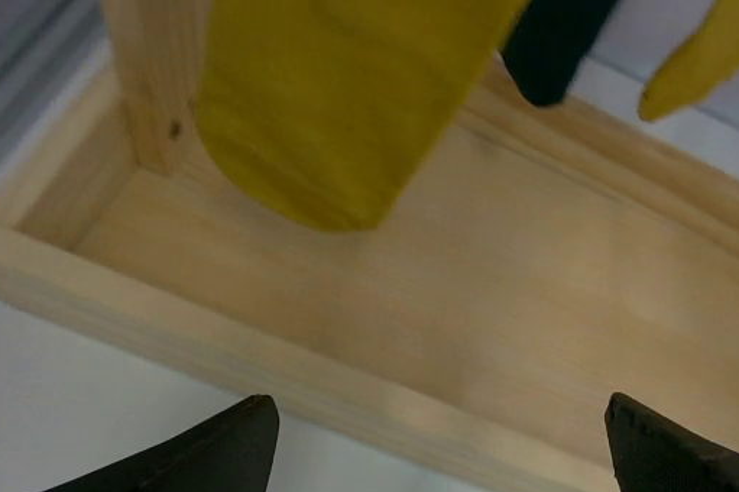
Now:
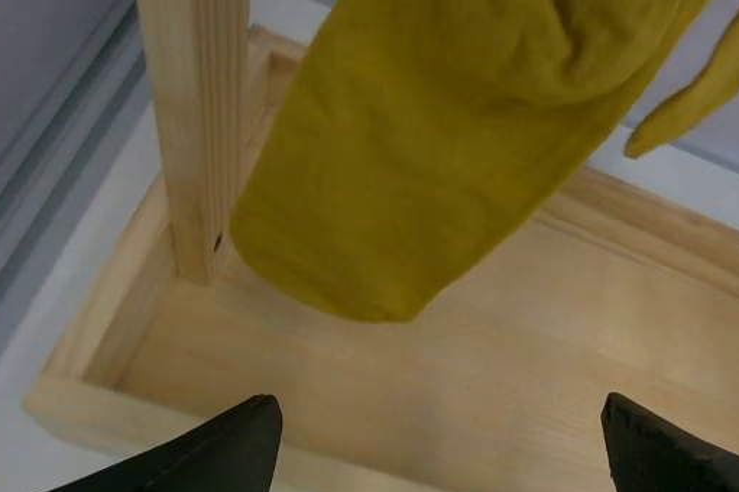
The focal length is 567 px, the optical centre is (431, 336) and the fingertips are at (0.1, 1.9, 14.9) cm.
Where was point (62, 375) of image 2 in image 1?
out of view
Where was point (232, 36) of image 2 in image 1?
out of view
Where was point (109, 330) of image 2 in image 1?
[51, 188]
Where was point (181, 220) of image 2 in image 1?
[131, 93]
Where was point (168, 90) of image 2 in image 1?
out of view
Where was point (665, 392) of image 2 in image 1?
[631, 327]
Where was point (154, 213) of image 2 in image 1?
[106, 85]
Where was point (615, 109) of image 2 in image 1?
out of view
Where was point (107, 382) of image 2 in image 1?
[53, 242]
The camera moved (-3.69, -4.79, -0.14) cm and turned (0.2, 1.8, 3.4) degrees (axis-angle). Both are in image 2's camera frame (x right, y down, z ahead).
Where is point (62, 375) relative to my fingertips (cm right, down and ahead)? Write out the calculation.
Match in image 1: out of view, so can't triangulate
Depth ~ 21.2 cm
Right of the camera ~ -14.0 cm
Down from the camera ~ 1.5 cm
Offset = (right, down, depth) - fingertips = (-14.0, 1.5, 21.2) - (0.1, 1.9, 14.9) = (-14.1, -0.4, 6.3) cm
If I closed now, would that point be between the fingertips? no
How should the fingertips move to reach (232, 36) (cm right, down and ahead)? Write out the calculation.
Match in image 1: out of view, so can't triangulate
Depth ~ 18.9 cm
Right of the camera = (x - centre x) * depth / focal length = (232 - 431) * 18.9 / 567 = -6.6 cm
Down from the camera = (y - centre y) * depth / focal length = (36 - 336) * 18.9 / 567 = -10.0 cm
Offset = (right, down, depth) - fingertips = (-6.6, -10.0, 18.9) - (0.1, 1.9, 14.9) = (-6.7, -11.9, 4.0) cm
If I closed now, would that point be between the fingertips? no
